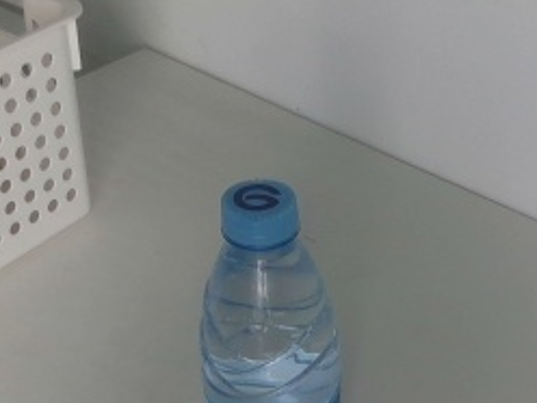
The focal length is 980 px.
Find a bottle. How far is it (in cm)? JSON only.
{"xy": [273, 352], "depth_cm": 42.7}
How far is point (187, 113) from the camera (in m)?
0.809
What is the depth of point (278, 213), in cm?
40.3
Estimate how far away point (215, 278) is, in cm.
42.8
